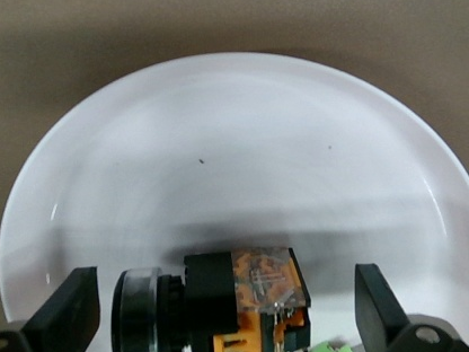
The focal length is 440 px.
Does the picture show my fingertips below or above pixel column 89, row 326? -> above
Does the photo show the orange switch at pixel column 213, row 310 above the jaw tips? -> no
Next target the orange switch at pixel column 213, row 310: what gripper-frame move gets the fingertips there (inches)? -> 0.1 in left, 0.2 in down and 0.7 in back
